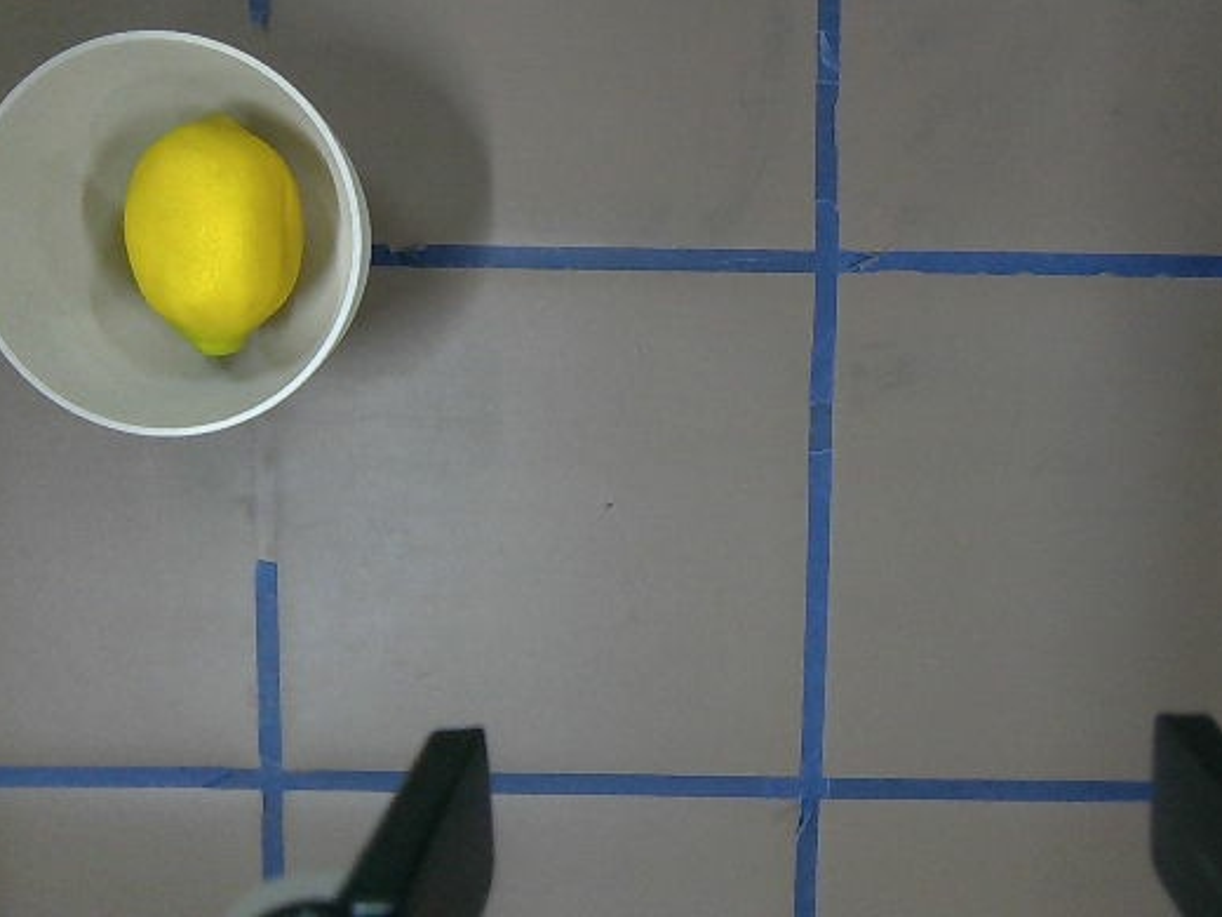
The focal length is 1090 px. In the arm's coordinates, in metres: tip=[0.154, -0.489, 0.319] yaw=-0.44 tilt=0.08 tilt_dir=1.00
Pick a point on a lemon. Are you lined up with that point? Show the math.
Lemon: at (215, 229)
Going straight down, the gripper lands at: (760, 472)
Offset right in the picture ≈ -0.210 m
Offset up in the picture ≈ 0.107 m
Picture right, in the arm's axes = (cos(yaw), sin(yaw)) = (cos(-0.44), sin(-0.44)) = (0.905, -0.426)
Picture up, in the arm's axes = (-sin(yaw), cos(yaw)) = (0.426, 0.905)
Move = offset right * picture right + offset up * picture up = -0.210 * (0.905, -0.426) + 0.107 * (0.426, 0.905) = (-0.144, 0.186) m
Goal = tip + move = (0.154, -0.489) + (-0.144, 0.186) = (0.010, -0.303) m
Length of the move = sqrt((-0.144)^2 + 0.186^2) = 0.235 m
Lined up (within 0.02 m)? 0.235 >= 0.02, so no
